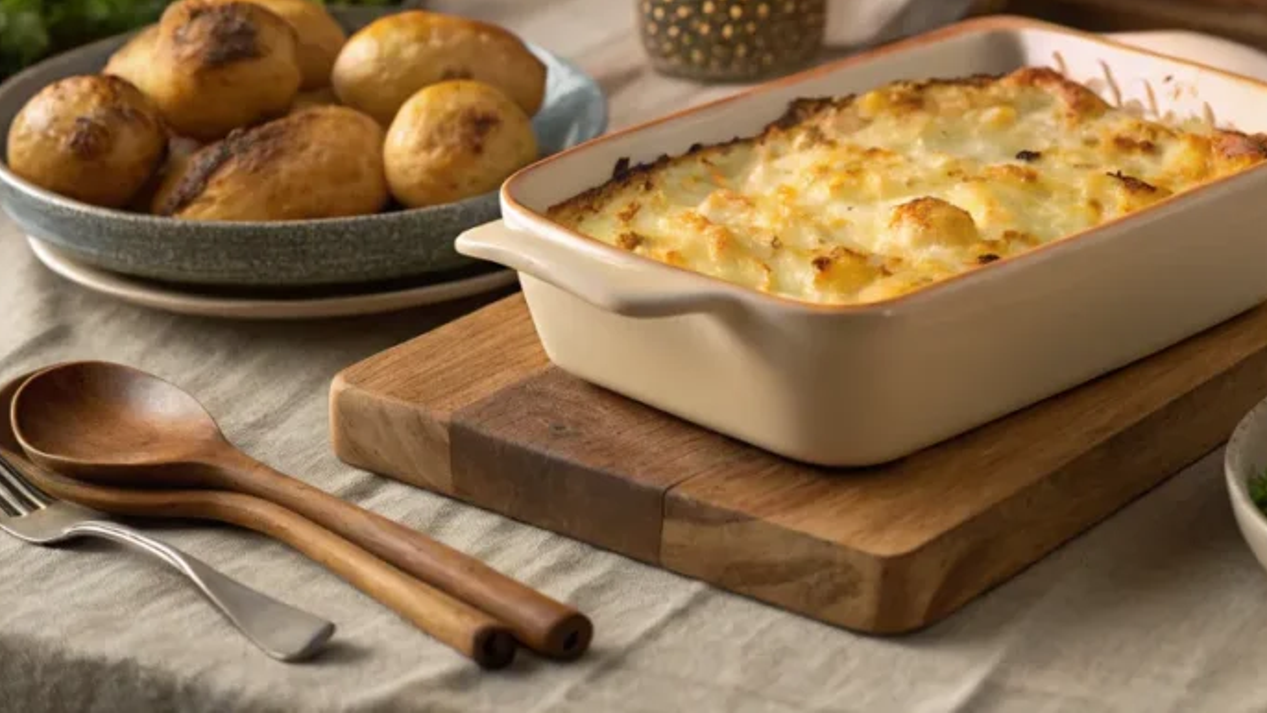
Where along the depth axis is the white ceramic baking dish @ 942,320, counting from the camera? No need to be exact.
=> The white ceramic baking dish @ 942,320 sits 112 centimetres from the camera.
